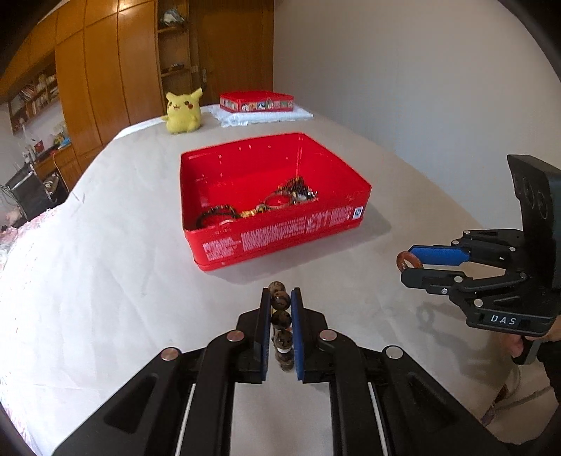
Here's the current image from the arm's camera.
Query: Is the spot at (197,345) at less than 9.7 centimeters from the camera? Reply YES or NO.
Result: NO
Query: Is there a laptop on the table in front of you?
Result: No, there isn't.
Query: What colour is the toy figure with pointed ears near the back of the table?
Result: Yellow.
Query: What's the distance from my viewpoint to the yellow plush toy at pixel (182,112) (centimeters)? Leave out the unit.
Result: 55.7
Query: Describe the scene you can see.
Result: A pale table holds an open red box with beads and jewellery-like items inside, and a yellow toy and a smaller red box sit farther back. Black gripper parts reach in from the bottom, and another black mechanical device with a hand beside it is on the right. Wooden cabinets and a plain grey wall are in the background.
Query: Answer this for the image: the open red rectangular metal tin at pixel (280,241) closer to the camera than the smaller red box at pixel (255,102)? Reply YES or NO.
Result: YES
